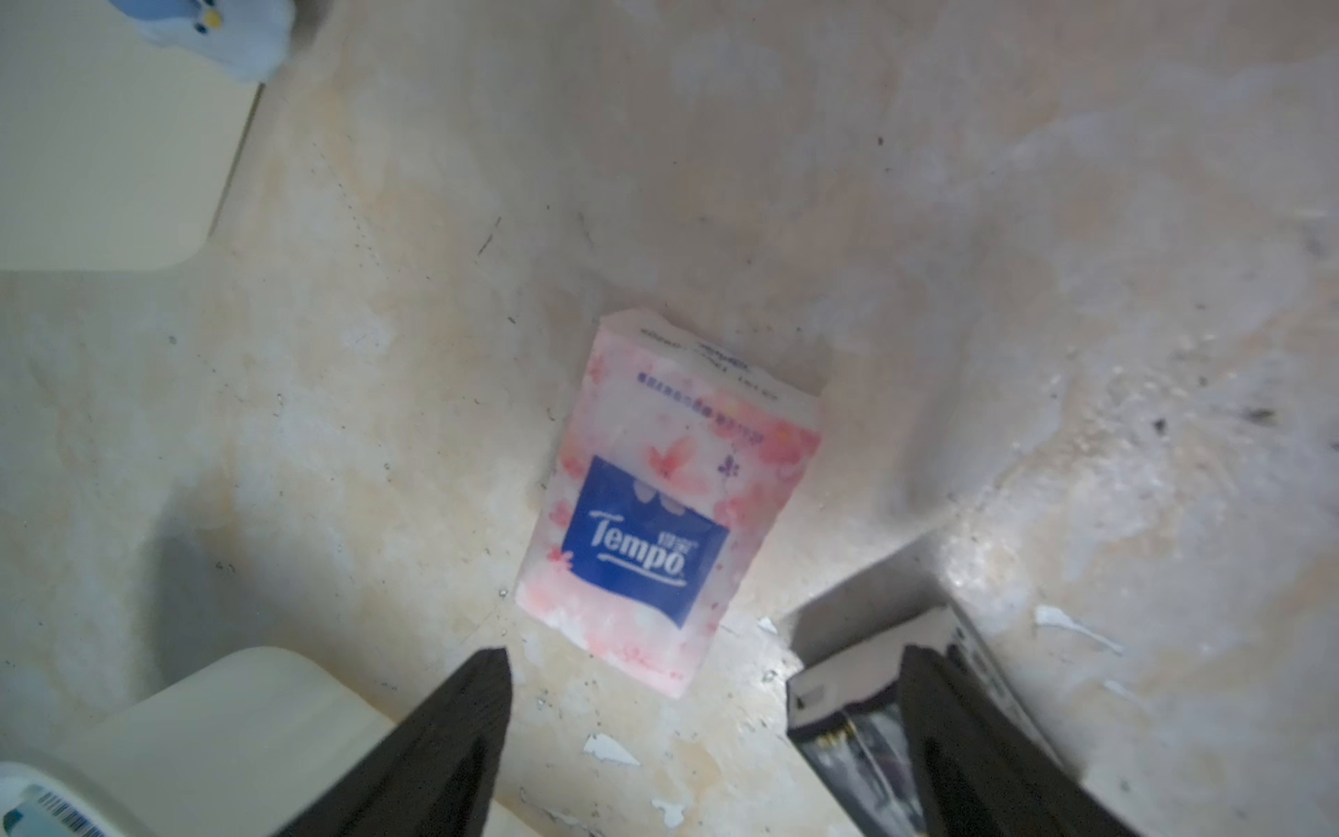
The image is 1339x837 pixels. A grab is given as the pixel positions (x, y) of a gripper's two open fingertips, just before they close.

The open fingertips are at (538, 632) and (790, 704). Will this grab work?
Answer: No

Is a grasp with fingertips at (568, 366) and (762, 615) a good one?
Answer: Yes

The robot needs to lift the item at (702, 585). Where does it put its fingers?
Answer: [[550, 427], [794, 565]]

